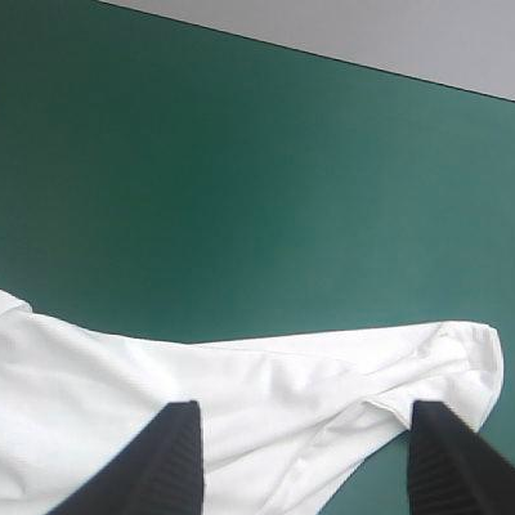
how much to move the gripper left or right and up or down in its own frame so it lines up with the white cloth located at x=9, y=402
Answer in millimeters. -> 203 millimeters left, 169 millimeters down.
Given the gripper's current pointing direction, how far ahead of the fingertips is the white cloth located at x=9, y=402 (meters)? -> 0.289 meters.
